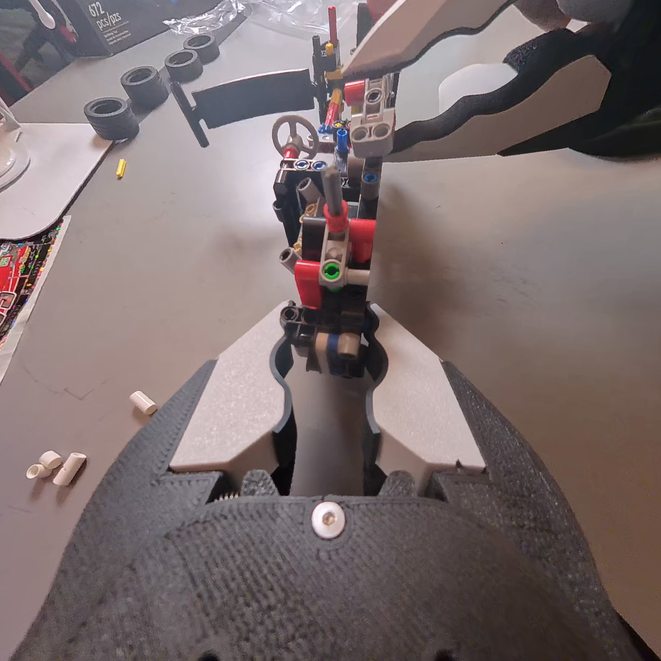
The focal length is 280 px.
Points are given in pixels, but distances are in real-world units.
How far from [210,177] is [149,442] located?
27.9cm

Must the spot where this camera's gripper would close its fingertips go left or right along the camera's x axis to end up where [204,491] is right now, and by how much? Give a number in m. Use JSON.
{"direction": "left", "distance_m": 0.026}

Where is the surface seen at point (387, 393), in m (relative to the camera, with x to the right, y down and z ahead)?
(0.017, 0.018, 0.082)

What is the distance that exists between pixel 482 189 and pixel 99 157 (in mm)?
381

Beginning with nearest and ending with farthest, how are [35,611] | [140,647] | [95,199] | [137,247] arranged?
[140,647]
[35,611]
[137,247]
[95,199]

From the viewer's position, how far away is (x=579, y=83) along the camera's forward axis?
11.3 centimetres

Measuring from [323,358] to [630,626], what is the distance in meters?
0.178

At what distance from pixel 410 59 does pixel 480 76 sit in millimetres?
61

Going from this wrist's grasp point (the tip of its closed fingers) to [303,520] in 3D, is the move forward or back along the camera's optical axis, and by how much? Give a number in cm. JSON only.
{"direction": "back", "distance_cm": 10.3}

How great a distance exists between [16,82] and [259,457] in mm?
2154

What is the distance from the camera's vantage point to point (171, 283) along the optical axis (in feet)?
0.725

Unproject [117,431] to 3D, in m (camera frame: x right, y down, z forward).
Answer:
(-0.135, 0.064, 0.176)

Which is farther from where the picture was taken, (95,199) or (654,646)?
(95,199)

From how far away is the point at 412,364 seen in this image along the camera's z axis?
0.303ft

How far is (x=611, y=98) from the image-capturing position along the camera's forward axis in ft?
0.388

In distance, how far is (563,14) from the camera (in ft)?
0.436

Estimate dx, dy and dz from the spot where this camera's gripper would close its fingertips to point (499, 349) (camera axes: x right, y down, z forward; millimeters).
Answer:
(110, 27, 28)

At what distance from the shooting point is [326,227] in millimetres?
91

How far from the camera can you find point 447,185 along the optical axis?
0.244 metres

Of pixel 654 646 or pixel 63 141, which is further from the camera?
pixel 63 141

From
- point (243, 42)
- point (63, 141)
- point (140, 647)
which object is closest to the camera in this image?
point (140, 647)

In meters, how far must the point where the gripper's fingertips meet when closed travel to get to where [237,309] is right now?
0.088

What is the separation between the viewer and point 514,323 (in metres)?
0.187

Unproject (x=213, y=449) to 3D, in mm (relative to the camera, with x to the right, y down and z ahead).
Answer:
(-28, 28, 66)

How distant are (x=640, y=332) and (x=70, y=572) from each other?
27.9 centimetres

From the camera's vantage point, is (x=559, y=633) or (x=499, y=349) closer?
(x=559, y=633)

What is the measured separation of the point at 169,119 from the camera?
31.6 cm
